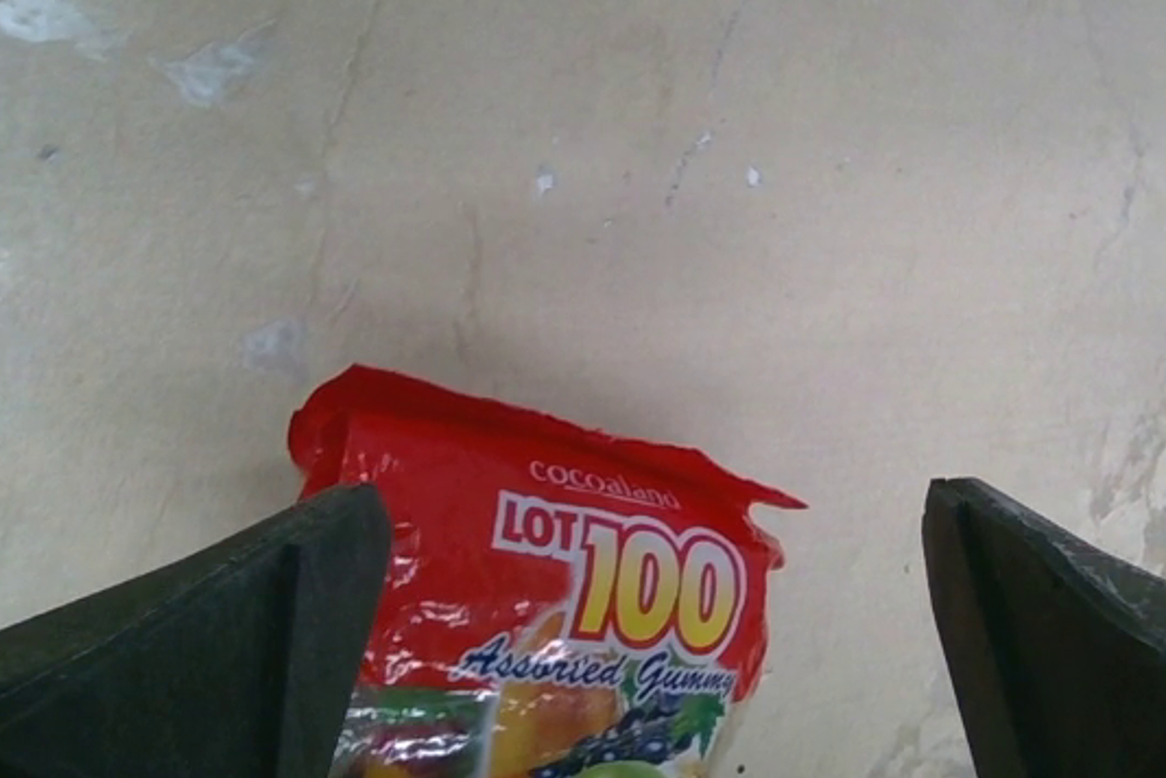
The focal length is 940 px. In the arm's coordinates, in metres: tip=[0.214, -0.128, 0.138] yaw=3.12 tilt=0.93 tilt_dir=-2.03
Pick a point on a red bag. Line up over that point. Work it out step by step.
Red bag: pixel (566, 637)
Going straight down, the gripper lands at: (526, 452)
Offset right in the image: about 0.003 m
Offset up in the image: about -0.036 m
Image right, in the arm's axes = (cos(yaw), sin(yaw)) = (cos(3.12), sin(3.12)) = (-1.000, 0.022)
Image up, in the arm's axes = (-sin(yaw), cos(yaw)) = (-0.022, -1.000)
Move = offset right * image right + offset up * image up = 0.003 * (-1.000, 0.022) + (-0.036) * (-0.022, -1.000) = (-0.002, 0.036) m
Target = tip + move = (0.214, -0.128) + (-0.002, 0.036) = (0.212, -0.092) m
Length of the move = sqrt((-0.002)^2 + 0.036^2) = 0.036 m
Lined up already (within 0.02 m)? 0.036 >= 0.02, so no
